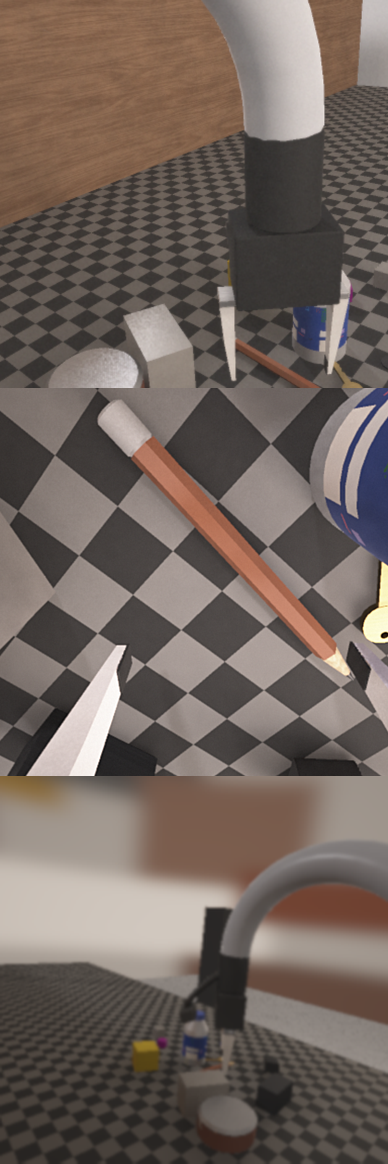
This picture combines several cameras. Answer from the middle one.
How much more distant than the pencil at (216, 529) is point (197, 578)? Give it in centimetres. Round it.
about 2 cm
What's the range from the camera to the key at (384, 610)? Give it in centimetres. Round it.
about 12 cm
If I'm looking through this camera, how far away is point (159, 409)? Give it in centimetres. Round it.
about 10 cm
